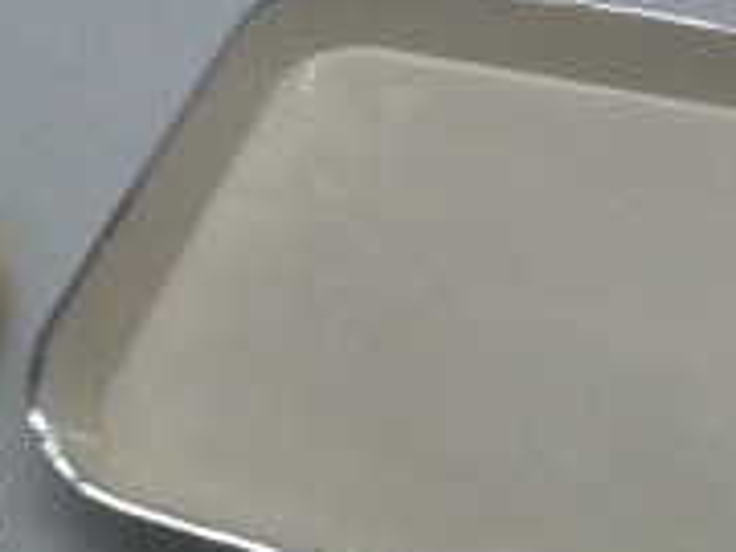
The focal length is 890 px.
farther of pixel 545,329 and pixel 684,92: Pixel 684,92.
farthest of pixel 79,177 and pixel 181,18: Pixel 181,18.
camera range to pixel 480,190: 20.4cm.
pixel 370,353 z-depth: 17.5cm.
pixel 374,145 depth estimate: 21.3cm.
